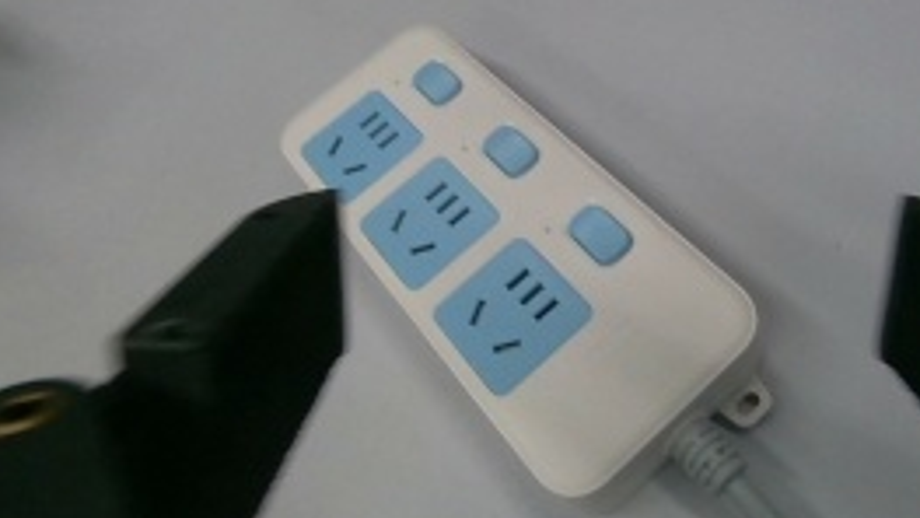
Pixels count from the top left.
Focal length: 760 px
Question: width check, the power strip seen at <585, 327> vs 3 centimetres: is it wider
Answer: yep

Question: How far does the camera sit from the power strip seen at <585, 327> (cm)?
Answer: 20.0 centimetres

